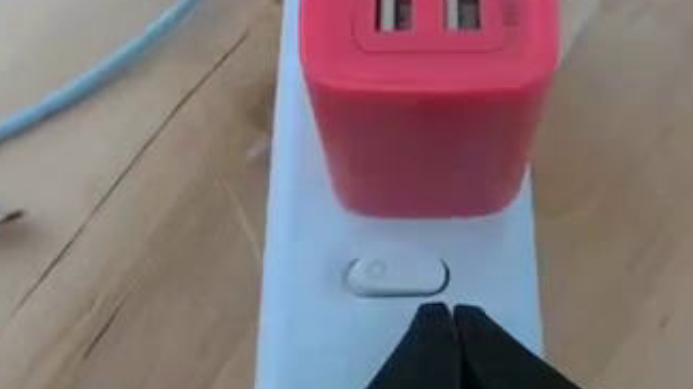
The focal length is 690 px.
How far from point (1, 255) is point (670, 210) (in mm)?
159

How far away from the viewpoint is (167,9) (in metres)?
0.195

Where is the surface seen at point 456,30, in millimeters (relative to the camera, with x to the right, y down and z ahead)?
(14, -20, 86)

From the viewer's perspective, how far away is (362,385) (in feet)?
0.346

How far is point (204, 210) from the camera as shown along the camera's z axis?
0.170 metres

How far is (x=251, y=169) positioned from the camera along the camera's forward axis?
0.172 metres

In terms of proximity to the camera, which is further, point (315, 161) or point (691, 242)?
point (691, 242)

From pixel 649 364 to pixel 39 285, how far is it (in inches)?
5.52

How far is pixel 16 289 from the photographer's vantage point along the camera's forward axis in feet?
0.558

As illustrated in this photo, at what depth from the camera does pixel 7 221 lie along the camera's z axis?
0.580ft

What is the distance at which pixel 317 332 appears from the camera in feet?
0.363

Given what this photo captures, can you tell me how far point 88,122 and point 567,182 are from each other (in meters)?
0.122

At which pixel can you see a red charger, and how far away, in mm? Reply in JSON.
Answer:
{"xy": [418, 45], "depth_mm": 85}

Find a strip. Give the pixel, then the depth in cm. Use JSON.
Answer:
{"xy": [309, 293], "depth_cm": 11.3}

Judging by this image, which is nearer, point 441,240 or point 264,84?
point 441,240

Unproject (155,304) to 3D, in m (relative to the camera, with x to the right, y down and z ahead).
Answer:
(-0.044, 0.026, 0.163)

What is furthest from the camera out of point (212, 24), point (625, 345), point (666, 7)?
point (212, 24)

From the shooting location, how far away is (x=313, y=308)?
112mm
